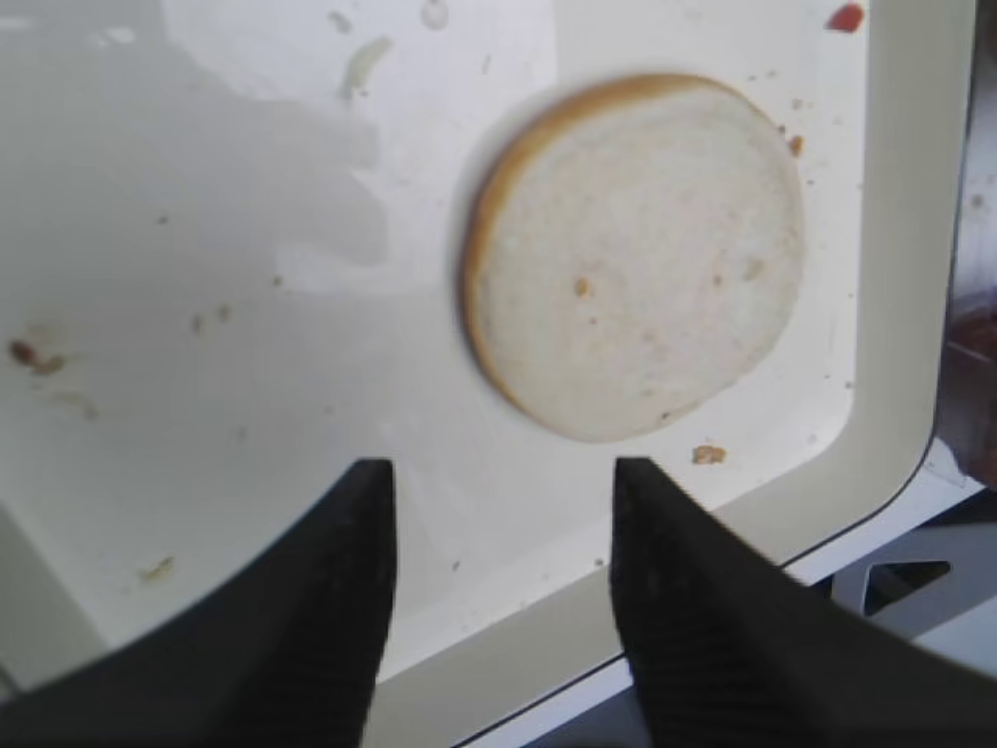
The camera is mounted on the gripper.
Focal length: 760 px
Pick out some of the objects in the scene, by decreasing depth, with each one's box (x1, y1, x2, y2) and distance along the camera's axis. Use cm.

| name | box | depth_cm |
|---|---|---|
| bread bun half | [461, 75, 804, 443] | 18.5 |
| white plastic tray | [0, 0, 972, 687] | 15.3 |
| dark brown object | [8, 340, 37, 368] | 14.7 |

